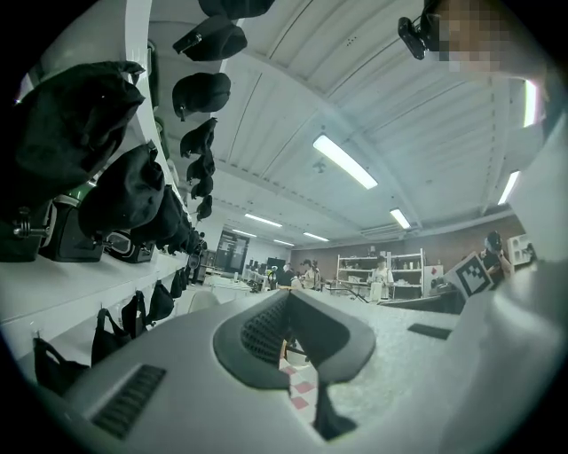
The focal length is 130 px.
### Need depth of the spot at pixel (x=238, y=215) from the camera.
4.41 m

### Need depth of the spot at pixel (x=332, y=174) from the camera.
2.25 m

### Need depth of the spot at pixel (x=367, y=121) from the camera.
1.21 m

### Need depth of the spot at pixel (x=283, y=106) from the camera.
1.28 m

